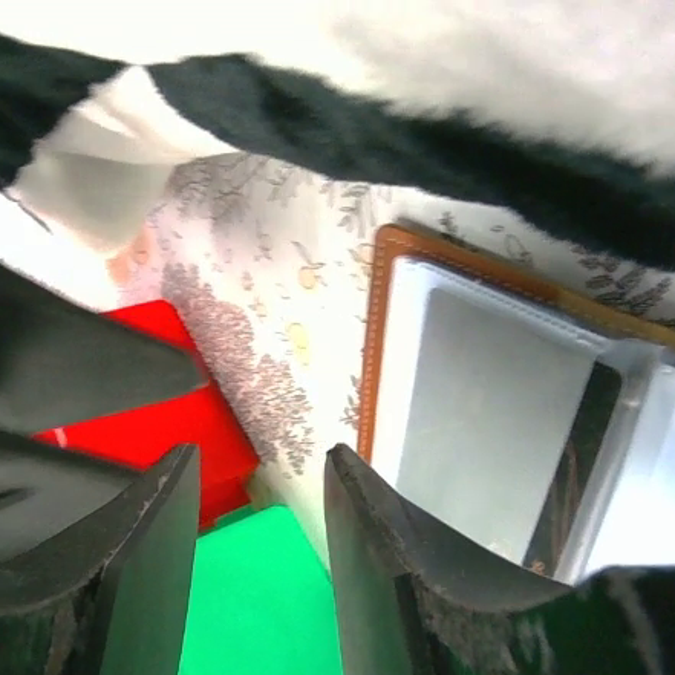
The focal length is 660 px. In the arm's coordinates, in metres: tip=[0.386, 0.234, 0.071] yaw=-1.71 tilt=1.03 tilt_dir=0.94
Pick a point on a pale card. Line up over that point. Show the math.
Pale card: pixel (487, 404)
Spot straight below the gripper: (443, 387)
Gap right in the picture ≈ 0.014 m
Gap up in the picture ≈ 0.001 m
Picture right, in the arm's axes = (cos(yaw), sin(yaw)) = (cos(-1.71), sin(-1.71)) = (-0.139, -0.990)
Picture up, in the arm's axes = (-sin(yaw), cos(yaw)) = (0.990, -0.139)
Move = gap right * picture right + gap up * picture up = 0.014 * (-0.139, -0.990) + 0.001 * (0.990, -0.139) = (-0.001, -0.014) m
New position = tip + move = (0.386, 0.234) + (-0.001, -0.014) = (0.385, 0.220) m
Length of the move = sqrt((-0.001)^2 + (-0.014)^2) = 0.014 m
Lined up before moving (within 0.02 m)? 0.014 < 0.02, so yes
